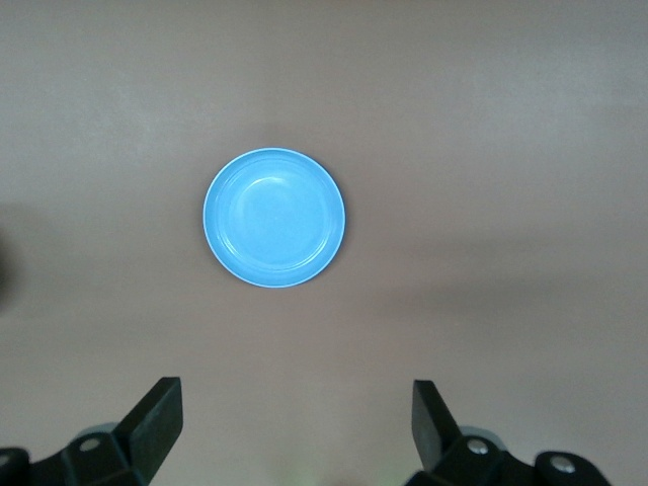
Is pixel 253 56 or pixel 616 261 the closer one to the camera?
pixel 253 56

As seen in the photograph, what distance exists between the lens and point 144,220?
0.567 meters

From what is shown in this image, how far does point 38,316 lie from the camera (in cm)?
58.9

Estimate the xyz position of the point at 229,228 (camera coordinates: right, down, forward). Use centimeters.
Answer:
(-14.0, -2.4, 56.7)

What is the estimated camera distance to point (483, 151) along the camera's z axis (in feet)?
1.851

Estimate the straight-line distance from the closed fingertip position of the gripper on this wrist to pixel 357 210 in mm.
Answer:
428

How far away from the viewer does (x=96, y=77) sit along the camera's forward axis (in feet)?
1.732

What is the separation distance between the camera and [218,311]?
1.959 feet

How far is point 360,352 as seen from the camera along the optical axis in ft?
2.027

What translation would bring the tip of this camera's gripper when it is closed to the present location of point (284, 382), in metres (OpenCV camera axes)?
(-0.057, 0.160, 0.460)

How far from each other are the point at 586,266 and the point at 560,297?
61 mm

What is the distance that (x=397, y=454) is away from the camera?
2.149 ft

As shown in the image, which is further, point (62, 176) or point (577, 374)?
point (577, 374)

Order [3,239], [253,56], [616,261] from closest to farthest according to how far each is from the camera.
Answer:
1. [253,56]
2. [3,239]
3. [616,261]

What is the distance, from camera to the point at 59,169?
0.549 m

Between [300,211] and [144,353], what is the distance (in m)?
0.331

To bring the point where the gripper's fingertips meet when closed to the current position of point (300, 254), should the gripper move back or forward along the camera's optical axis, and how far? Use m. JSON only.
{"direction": "forward", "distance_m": 0.415}

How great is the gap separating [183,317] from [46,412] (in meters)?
0.279

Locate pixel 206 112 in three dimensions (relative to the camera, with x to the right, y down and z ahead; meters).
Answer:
(-0.167, -0.183, 0.541)

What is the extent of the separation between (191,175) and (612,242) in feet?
2.097

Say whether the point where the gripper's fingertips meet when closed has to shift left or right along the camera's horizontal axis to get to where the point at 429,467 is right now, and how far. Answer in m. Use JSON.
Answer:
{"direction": "right", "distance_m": 0.043}

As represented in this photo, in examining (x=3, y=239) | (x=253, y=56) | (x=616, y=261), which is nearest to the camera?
(x=253, y=56)

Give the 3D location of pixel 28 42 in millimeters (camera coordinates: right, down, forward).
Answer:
(-395, -269, 517)

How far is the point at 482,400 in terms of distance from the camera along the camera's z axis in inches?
25.19

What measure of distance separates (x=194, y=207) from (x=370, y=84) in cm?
30.2

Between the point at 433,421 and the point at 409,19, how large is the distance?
1.805 ft

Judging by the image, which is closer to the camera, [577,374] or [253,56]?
[253,56]
